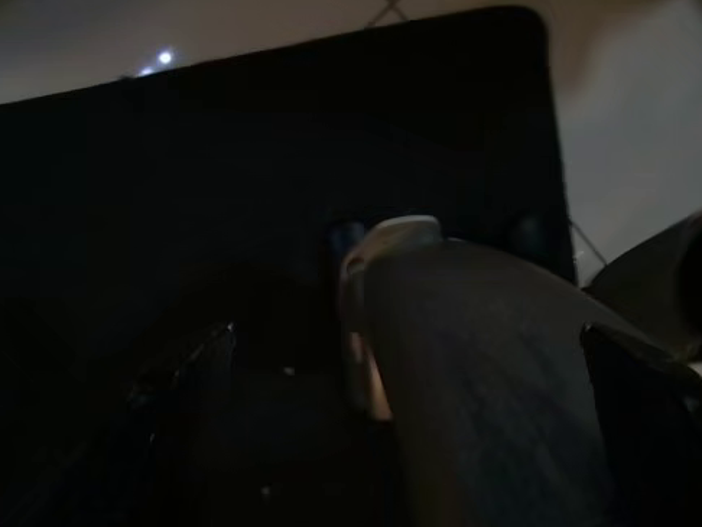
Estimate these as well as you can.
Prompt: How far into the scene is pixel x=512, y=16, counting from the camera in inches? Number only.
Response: 24.1

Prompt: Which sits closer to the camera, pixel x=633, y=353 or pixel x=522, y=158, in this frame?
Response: pixel x=633, y=353

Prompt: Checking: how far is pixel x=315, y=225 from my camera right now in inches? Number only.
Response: 23.8

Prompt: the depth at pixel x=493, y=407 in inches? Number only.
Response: 4.8

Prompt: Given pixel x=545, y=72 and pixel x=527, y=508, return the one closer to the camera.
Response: pixel x=527, y=508

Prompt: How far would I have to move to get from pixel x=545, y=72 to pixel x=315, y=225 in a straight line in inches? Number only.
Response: 11.8

